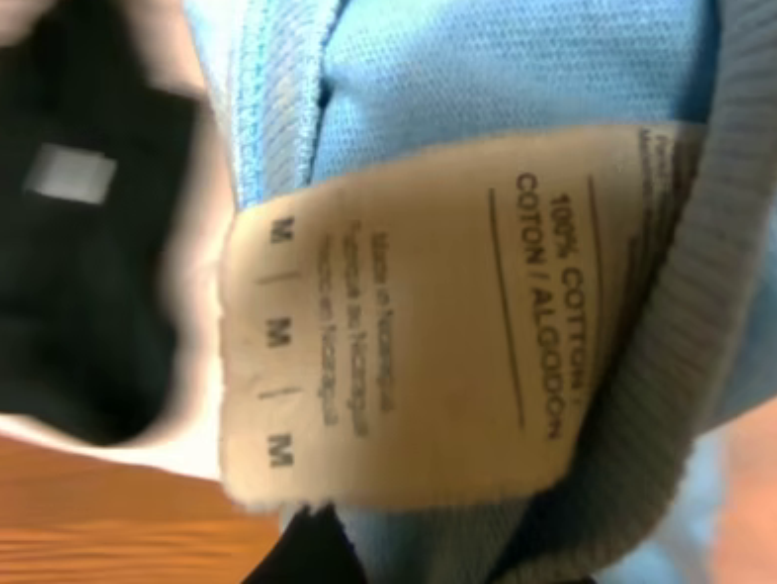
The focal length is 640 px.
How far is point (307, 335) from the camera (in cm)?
8.3
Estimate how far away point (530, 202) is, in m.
0.081
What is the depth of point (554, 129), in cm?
9.4
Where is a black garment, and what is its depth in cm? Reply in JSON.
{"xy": [28, 327], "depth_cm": 32.5}
